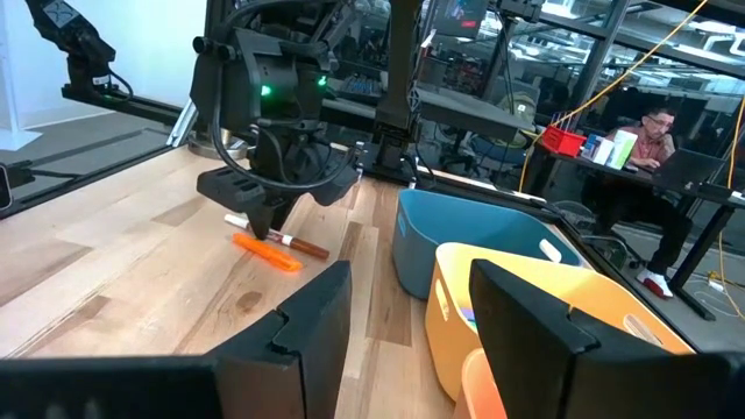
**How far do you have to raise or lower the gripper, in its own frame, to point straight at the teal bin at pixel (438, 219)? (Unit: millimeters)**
133 down

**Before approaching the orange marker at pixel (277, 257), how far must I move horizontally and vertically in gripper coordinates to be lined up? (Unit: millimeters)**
114 to the left and 132 down

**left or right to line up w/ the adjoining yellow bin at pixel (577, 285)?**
right

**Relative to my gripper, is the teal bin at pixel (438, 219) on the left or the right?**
right

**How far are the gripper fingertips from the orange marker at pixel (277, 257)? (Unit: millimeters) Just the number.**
315

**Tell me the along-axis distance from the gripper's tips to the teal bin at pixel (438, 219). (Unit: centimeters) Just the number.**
37.4

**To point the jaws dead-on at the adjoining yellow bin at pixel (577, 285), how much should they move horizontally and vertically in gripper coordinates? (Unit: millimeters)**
200 to the right and 154 down

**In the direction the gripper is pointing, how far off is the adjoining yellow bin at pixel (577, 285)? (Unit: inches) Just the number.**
9.6

